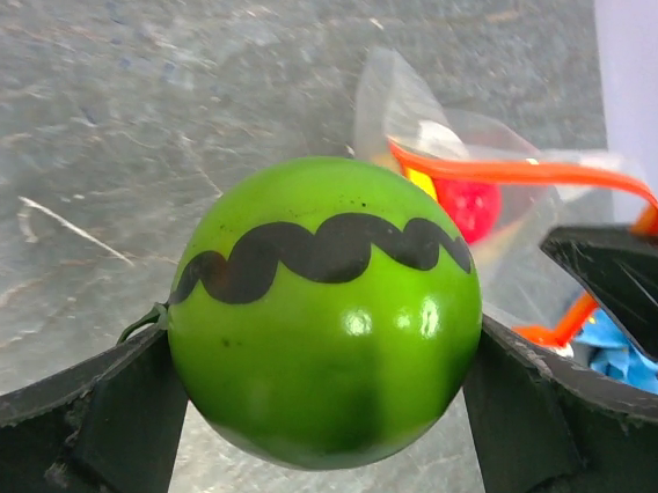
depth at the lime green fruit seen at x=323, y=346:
0.088 m
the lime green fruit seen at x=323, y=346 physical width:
0.071 m
